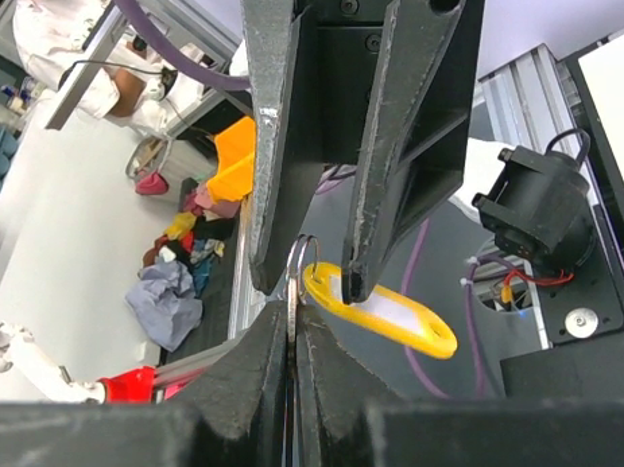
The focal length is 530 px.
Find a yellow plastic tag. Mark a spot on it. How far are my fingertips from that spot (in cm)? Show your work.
Where the fingertips would meet: at (291, 312), depth ≈ 14.9 cm
Yellow plastic tag: at (392, 315), depth ≈ 15.1 cm
Forward = object depth - fingertip depth = 15.1 - 14.9 = 0.2 cm
Right of the fingertips ≈ 2.9 cm
Down from the fingertips ≈ 0.1 cm
Straight-line distance = √(forward² + right² + down²) = √(0.2² + 2.9² + 0.1²) = 2.9 cm
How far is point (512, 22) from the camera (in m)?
0.661
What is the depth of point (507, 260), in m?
0.579
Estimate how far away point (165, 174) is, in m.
2.702
